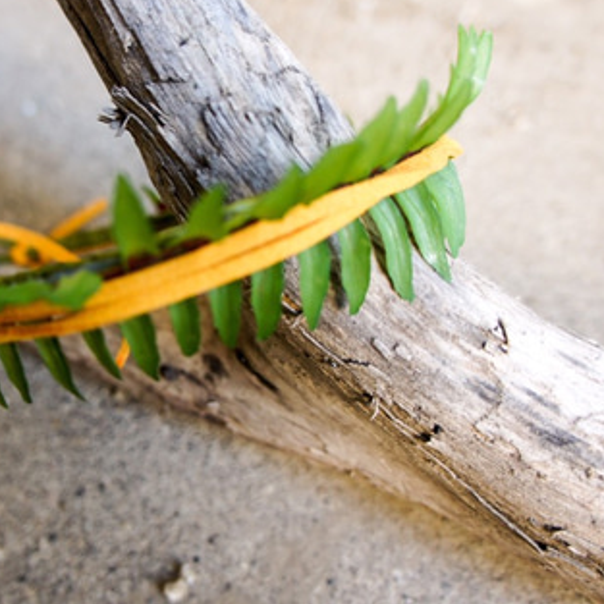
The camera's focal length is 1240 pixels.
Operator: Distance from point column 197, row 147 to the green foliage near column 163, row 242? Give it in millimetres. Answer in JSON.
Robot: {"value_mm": 42}
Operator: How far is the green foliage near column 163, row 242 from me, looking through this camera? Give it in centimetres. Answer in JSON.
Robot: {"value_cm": 31.7}
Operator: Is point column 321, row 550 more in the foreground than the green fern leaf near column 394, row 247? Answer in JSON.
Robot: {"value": false}
